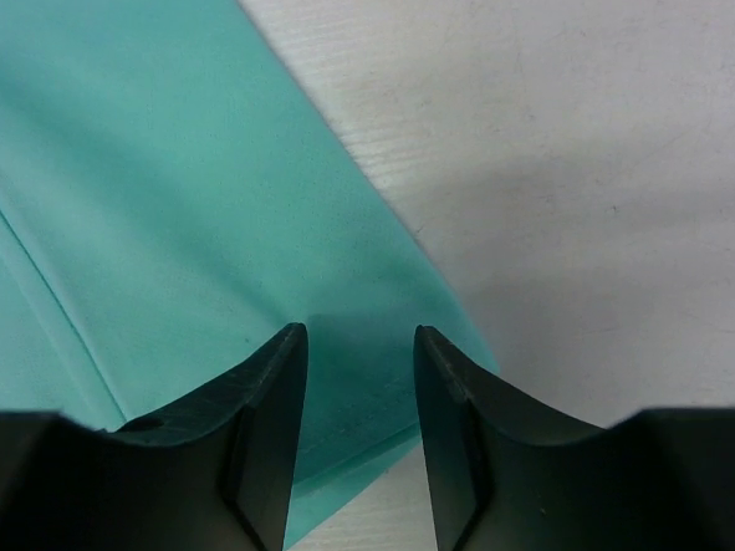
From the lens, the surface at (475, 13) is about fifteen centimetres away.
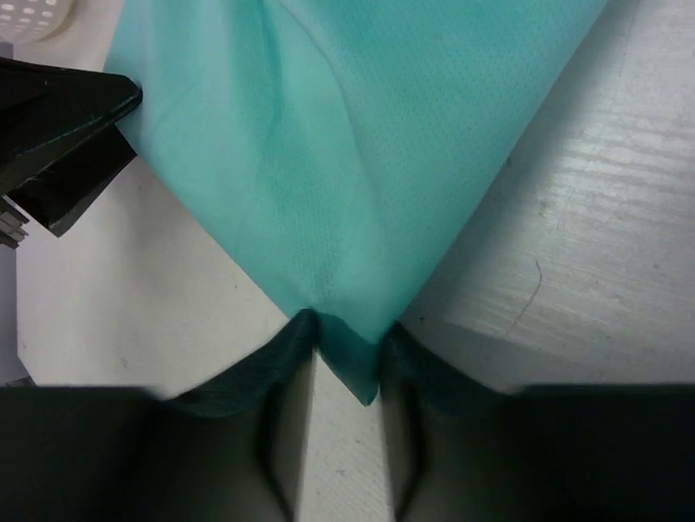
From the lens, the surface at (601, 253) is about eleven centimetres away.
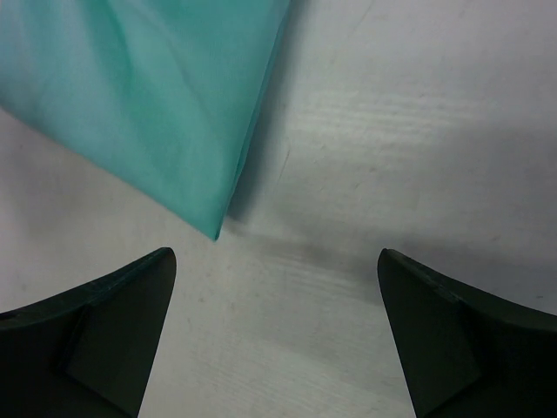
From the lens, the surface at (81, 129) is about twenty-five centimetres away.
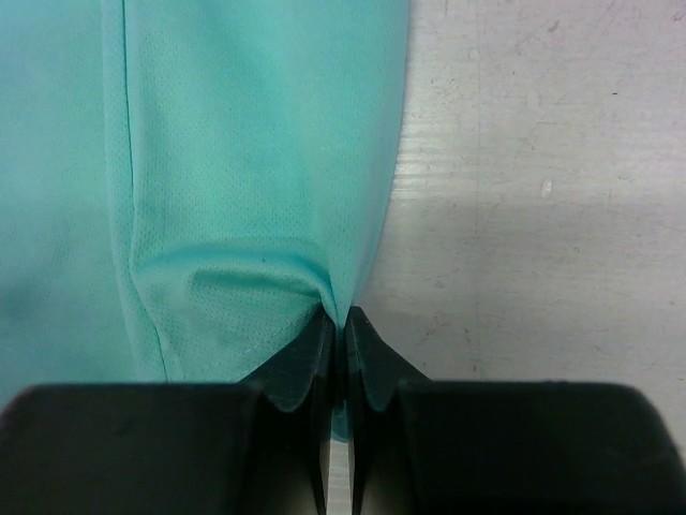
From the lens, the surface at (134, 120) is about fifteen centimetres away.
